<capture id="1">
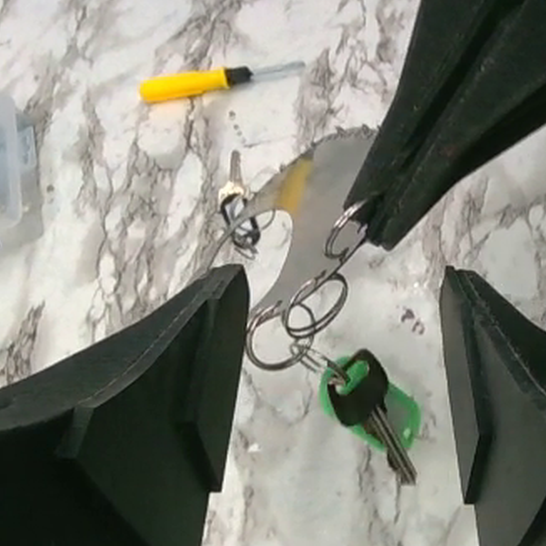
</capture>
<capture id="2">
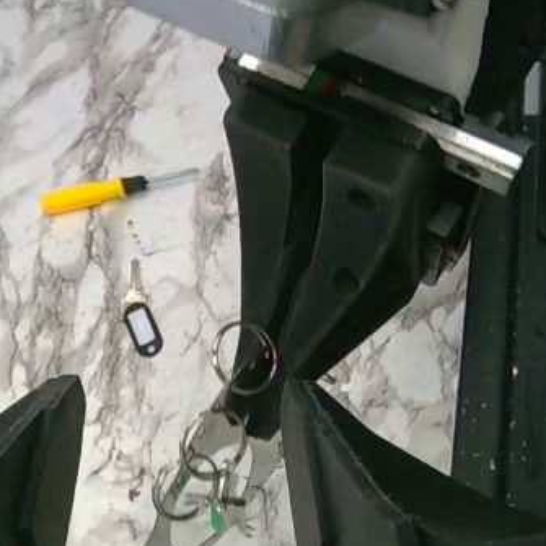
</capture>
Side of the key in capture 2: left.
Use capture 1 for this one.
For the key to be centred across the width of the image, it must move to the left.
